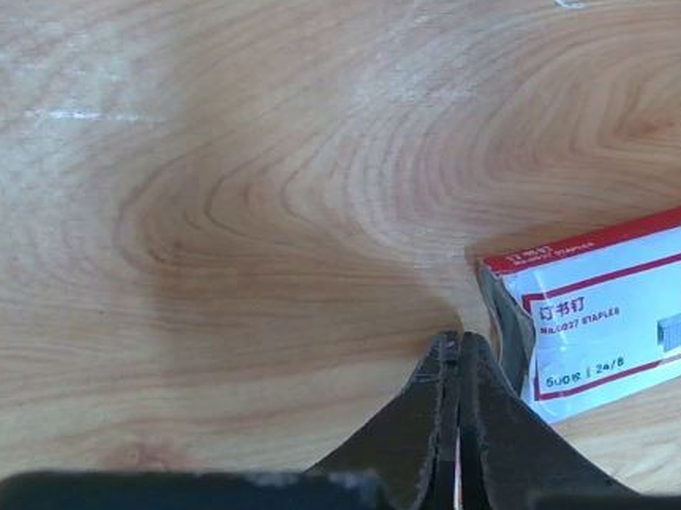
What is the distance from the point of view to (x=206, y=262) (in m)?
0.135

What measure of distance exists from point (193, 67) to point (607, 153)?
0.086 metres

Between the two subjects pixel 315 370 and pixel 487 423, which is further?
pixel 315 370

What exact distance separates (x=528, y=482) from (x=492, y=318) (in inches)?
3.09

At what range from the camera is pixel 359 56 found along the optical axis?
0.421 feet

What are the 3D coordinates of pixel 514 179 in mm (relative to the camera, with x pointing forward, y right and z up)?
(142, 37, 16)

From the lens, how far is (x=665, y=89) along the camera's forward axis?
5.58 inches

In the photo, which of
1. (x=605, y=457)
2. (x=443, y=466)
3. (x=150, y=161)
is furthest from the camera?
(x=605, y=457)

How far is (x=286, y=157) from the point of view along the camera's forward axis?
5.18 inches

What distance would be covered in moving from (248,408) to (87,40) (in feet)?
0.245

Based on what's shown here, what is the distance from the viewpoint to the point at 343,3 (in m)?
0.125

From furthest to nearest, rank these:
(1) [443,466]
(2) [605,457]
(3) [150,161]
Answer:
(2) [605,457] > (3) [150,161] > (1) [443,466]

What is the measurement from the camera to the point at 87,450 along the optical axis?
0.466 feet

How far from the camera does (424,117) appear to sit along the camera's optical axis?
13.4cm

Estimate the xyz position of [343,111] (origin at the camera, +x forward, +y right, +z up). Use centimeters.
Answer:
(13.1, 0.1, 2.7)

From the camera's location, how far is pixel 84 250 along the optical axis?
5.13 inches

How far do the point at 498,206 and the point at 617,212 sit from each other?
0.099 ft

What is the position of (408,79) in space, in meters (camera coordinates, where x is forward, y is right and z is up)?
(0.131, 0.013, 0.034)

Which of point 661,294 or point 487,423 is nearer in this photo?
point 487,423

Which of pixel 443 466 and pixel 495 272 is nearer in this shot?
pixel 443 466

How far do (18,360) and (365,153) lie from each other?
0.073 meters

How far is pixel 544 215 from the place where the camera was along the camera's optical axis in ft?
0.477
